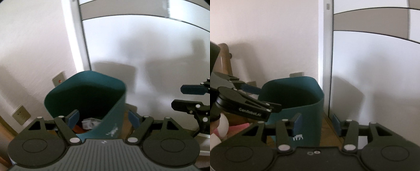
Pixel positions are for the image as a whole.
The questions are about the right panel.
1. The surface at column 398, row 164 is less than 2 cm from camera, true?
Nope.
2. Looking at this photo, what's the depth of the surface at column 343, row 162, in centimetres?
4.3 cm.
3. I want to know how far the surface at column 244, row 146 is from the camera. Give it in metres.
0.050 m.
